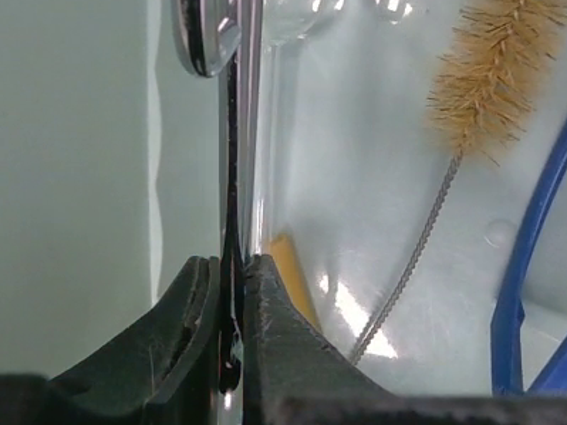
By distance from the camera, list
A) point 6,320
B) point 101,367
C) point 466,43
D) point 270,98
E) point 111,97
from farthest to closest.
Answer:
point 6,320 > point 111,97 > point 270,98 > point 466,43 > point 101,367

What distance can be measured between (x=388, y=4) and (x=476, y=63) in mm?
29

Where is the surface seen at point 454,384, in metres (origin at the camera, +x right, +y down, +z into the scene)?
(0.053, 0.053, 0.196)

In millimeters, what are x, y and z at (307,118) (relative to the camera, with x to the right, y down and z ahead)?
(7, -28, 182)

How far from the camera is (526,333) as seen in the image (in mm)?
184

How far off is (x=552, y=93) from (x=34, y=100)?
0.546 feet

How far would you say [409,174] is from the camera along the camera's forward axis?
0.178m

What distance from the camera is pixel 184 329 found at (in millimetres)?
97

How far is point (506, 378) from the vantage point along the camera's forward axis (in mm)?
181

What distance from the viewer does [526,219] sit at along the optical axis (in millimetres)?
171

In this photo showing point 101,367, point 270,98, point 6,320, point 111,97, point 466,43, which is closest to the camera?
point 101,367

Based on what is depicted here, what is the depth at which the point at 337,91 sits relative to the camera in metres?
0.177

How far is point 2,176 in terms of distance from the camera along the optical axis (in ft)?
0.735

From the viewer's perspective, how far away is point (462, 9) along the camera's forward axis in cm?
15.9

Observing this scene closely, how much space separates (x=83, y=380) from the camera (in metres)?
0.075

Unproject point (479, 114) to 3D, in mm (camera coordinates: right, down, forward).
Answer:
(53, -27, 166)

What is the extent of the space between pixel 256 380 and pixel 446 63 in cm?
11.7

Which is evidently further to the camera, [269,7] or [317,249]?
[317,249]

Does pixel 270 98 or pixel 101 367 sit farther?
pixel 270 98

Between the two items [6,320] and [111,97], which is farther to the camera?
[6,320]

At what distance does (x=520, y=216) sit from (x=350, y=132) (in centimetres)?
5.3

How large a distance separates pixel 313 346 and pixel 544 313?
4.54 inches
